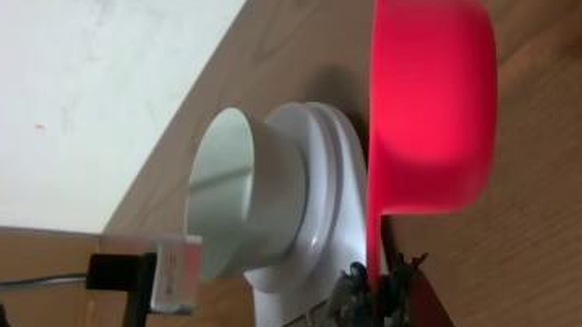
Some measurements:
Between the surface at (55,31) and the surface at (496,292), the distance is 61.0 cm.
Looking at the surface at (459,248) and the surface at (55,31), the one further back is the surface at (55,31).
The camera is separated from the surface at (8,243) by 108.6 cm.
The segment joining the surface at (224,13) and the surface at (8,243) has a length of 69.9 cm.
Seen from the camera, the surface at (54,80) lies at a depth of 74.7 cm.
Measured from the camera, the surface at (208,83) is 71.7 cm away.
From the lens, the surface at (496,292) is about 25.6 cm away.
